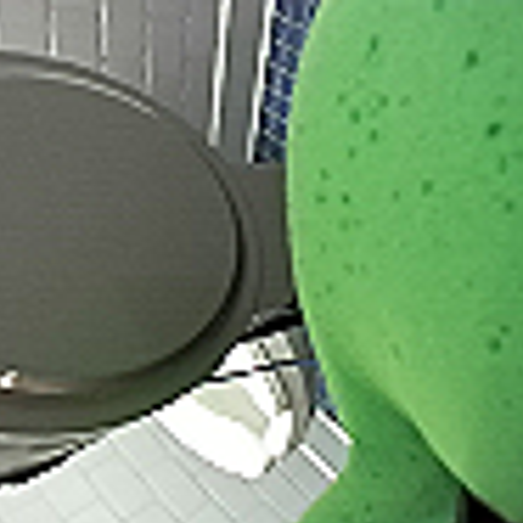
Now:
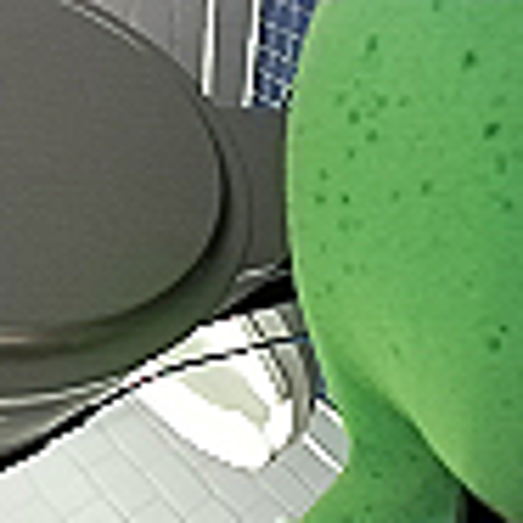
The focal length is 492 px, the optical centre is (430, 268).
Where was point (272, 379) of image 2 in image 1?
[272, 391]
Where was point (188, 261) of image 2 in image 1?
[199, 315]
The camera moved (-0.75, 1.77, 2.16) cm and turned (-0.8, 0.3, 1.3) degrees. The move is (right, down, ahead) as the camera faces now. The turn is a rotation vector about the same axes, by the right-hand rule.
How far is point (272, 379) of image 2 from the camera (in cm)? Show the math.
Match in image 1: (272, 391)
Lens distortion: small
Without the rotation = (272, 391) rotated by (0.8, -0.3, -1.3) degrees = (272, 387)
Disparity in y = 387 - 379 = 8 px, too small to triangulate
Depth by eye ~ 73.0 cm
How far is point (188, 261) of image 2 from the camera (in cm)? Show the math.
Match in image 1: (199, 315)
Lens distortion: small
Without the rotation = (199, 315) rotated by (0.8, -0.3, -1.3) degrees = (197, 313)
Disparity in y = 313 - 261 = 52 px
Pixels from centre = 313 - 268 = 45 px
Depth = (focal length * move down - pixels from centre * move ahead) / disparity = (492 * 1.77 - 45 * 2.16) / 52 = (870.84 - 97.2) / 52 = 773.64 / 52 = 14.9 cm
